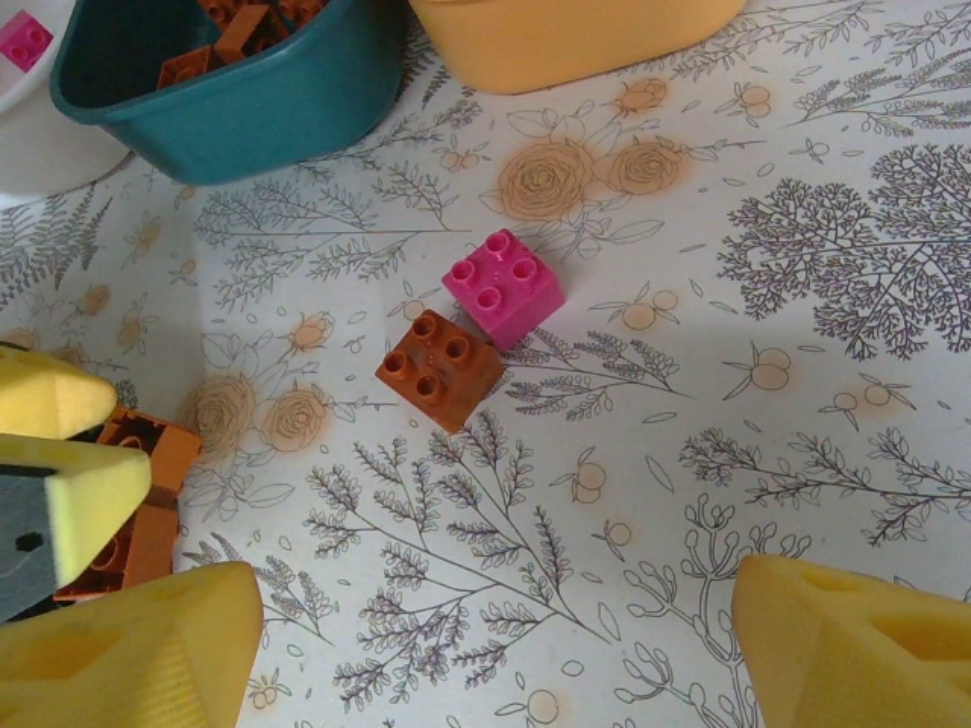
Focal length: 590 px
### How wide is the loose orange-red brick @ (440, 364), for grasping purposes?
Maybe 3.7 cm.

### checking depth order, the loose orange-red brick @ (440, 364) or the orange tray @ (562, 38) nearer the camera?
The closer one is the loose orange-red brick.

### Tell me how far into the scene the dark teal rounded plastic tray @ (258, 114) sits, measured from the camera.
I'd say 25.8 cm.

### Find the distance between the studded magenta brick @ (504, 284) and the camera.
Roughly 21.1 cm from the viewpoint.

